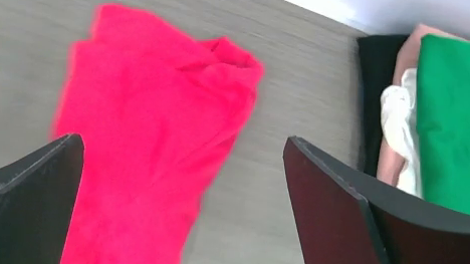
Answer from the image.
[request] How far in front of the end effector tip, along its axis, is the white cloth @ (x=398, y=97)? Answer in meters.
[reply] 0.172m.
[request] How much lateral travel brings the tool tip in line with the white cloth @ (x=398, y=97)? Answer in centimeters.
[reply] Right 21.4cm.
